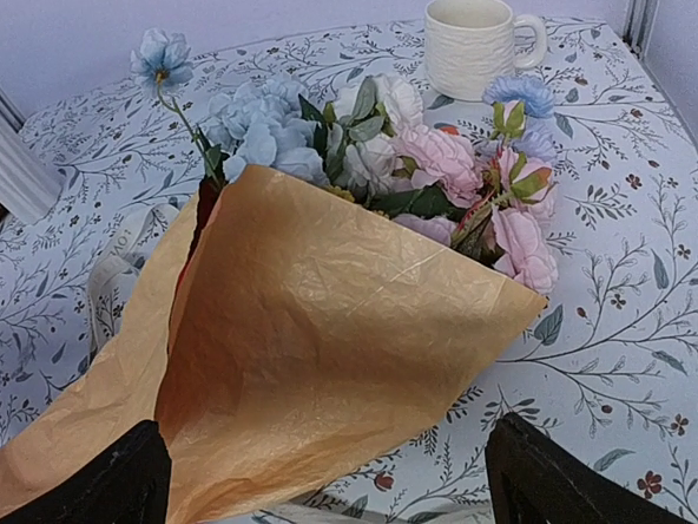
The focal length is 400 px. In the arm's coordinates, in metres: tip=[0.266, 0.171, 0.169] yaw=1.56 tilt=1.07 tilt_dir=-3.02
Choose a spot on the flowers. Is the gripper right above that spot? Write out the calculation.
Flowers: at (433, 152)
Where the gripper would land: (389, 466)
Error right in the image ≈ 0.055 m
Error up in the image ≈ 0.179 m
Image right, in the arm's axes = (cos(yaw), sin(yaw)) = (cos(1.56), sin(1.56)) = (0.011, 1.000)
Image up, in the arm's axes = (-sin(yaw), cos(yaw)) = (-1.000, 0.011)
Move = error right × image right + error up × image up = 0.055 × (0.011, 1.000) + 0.179 × (-1.000, 0.011) = (-0.178, 0.057) m
Goal = tip + move = (0.266, 0.171) + (-0.178, 0.057) = (0.088, 0.228) m
Distance to move = √((-0.178)² + 0.057²) = 0.187 m
Lined up (within 0.02 m)? 0.187 ≥ 0.02, so no
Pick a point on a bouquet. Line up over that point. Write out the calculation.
Bouquet: at (334, 346)
Where the gripper would land: (389, 466)
Error right in the image ≈ -0.021 m
Error up in the image ≈ 0.068 m
Image right, in the arm's axes = (cos(yaw), sin(yaw)) = (cos(1.56), sin(1.56)) = (0.011, 1.000)
Image up, in the arm's axes = (-sin(yaw), cos(yaw)) = (-1.000, 0.011)
Move = error right × image right + error up × image up = -0.021 × (0.011, 1.000) + 0.068 × (-1.000, 0.011) = (-0.068, -0.020) m
Goal = tip + move = (0.266, 0.171) + (-0.068, -0.020) = (0.198, 0.151) m
Distance to move = √((-0.068)² + (-0.020)²) = 0.071 m
Lined up already (within 0.02 m)? 0.071 ≥ 0.02, so no
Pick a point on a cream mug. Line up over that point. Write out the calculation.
Cream mug: at (469, 41)
Where the gripper would land: (389, 466)
Error right in the image ≈ 0.122 m
Error up in the image ≈ 0.318 m
Image right, in the arm's axes = (cos(yaw), sin(yaw)) = (cos(1.56), sin(1.56)) = (0.011, 1.000)
Image up, in the arm's axes = (-sin(yaw), cos(yaw)) = (-1.000, 0.011)
Move = error right × image right + error up × image up = 0.122 × (0.011, 1.000) + 0.318 × (-1.000, 0.011) = (-0.317, 0.125) m
Goal = tip + move = (0.266, 0.171) + (-0.317, 0.125) = (-0.051, 0.296) m
Distance to move = √((-0.317)² + 0.125²) = 0.341 m
Lined up already (within 0.02 m)? 0.341 ≥ 0.02, so no
